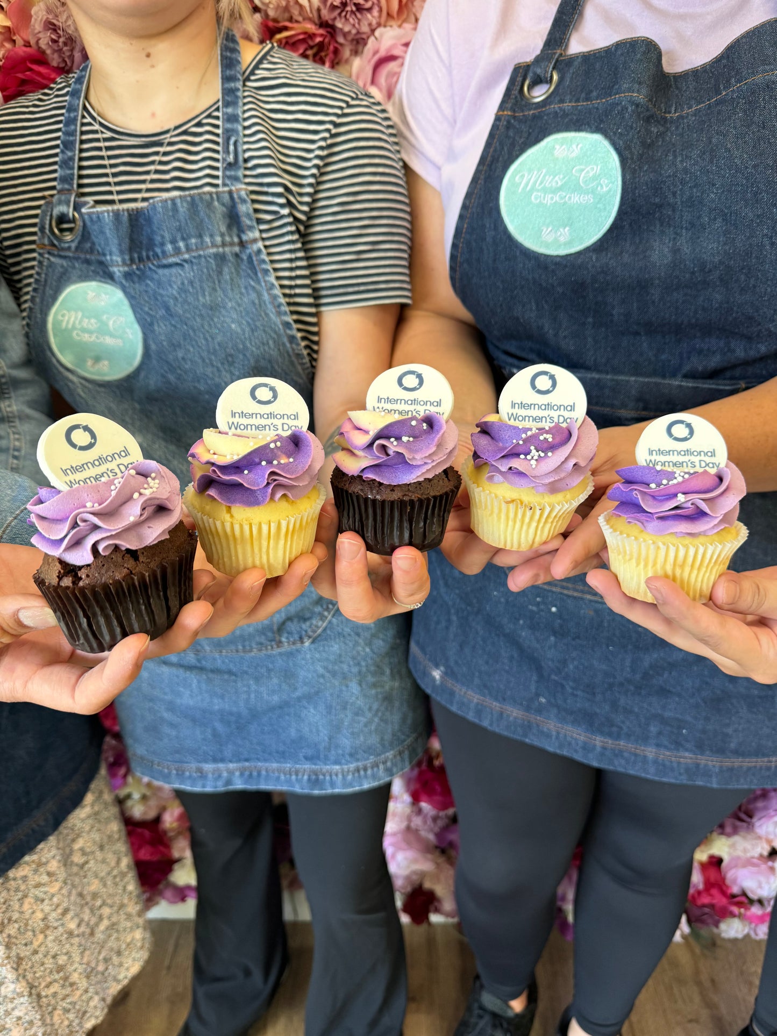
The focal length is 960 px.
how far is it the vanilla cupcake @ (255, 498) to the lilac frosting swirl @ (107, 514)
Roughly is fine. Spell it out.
Eight centimetres
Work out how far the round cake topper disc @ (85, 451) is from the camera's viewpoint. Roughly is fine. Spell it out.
Forty-four centimetres
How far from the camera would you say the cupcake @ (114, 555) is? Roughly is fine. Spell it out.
Forty-four centimetres
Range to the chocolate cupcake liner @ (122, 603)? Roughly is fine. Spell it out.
Forty-four centimetres
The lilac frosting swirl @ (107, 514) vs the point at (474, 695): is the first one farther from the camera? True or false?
False
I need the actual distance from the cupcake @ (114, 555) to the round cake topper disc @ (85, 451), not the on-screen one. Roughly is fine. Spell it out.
Five centimetres
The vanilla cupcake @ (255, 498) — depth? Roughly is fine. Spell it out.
Forty-seven centimetres
